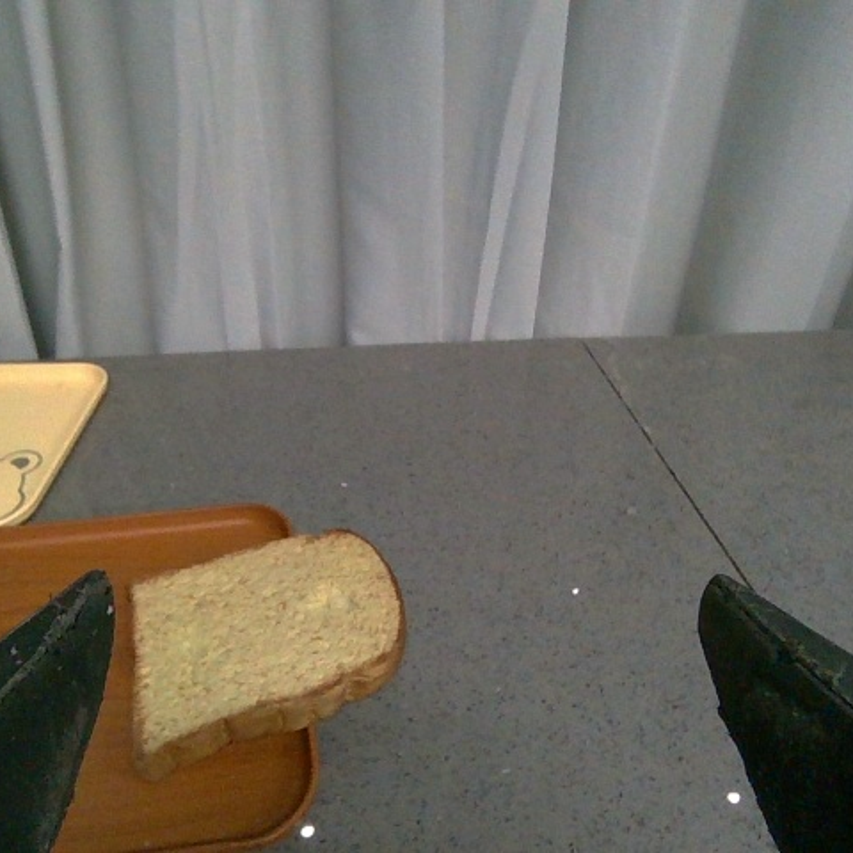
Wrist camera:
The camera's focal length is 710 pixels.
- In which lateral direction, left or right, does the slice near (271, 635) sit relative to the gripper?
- Left
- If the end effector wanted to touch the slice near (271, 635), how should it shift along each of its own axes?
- Left: 4.8 cm, then down: 19.9 cm, then forward: 18.5 cm
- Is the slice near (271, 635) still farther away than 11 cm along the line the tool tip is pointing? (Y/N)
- Y
